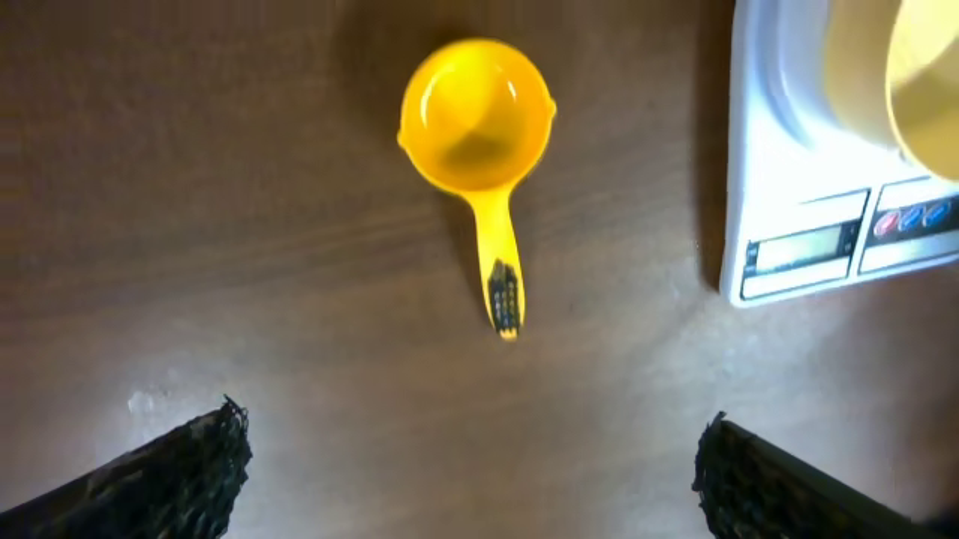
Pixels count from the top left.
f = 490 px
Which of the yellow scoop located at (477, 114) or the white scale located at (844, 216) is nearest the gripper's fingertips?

The yellow scoop

